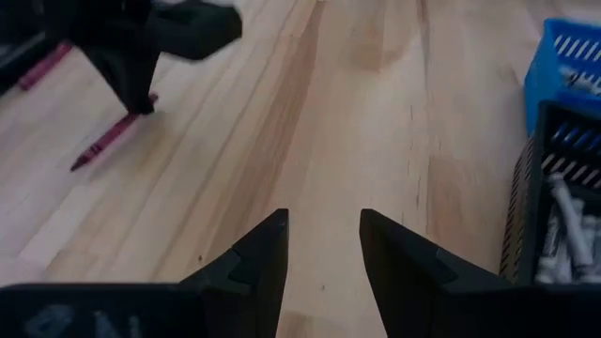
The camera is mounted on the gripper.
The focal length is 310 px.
Q1. sideways offset the black basket at (562, 149) vs gripper
Give it in centimeters.
A1. 17.1 to the right

Q2. Is the gripper to the left of the dark red crayon at (100, 145) in the image? True or false?
A2. false

Q3. Distance the end effector must still advance to come level with the black basket at (562, 149)? Give it in centimeters.
A3. 10.7

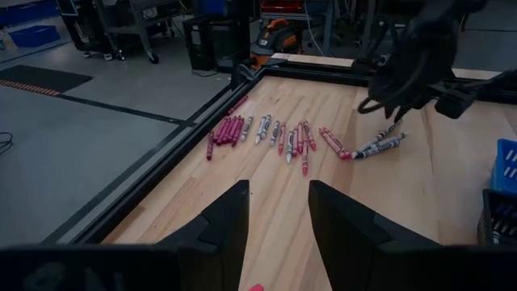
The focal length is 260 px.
Q4. sideways offset the grey crayon at (250, 118) vs gripper
Give it in centimeters.
A4. 3.1 to the left

Q5. Is the gripper to the left of the black basket at (498, 219) in the image? True or false?
A5. true

Q6. Distance the end effector must still advance to come level with the silvery-grey crayon at (277, 122)? Give it in centimeters.
A6. 41.3

